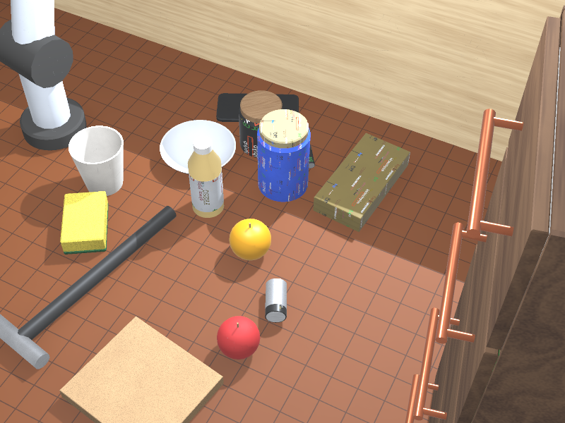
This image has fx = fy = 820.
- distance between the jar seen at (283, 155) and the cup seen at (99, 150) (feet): 1.1
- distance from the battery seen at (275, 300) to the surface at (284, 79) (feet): 2.1
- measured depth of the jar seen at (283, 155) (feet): 4.3
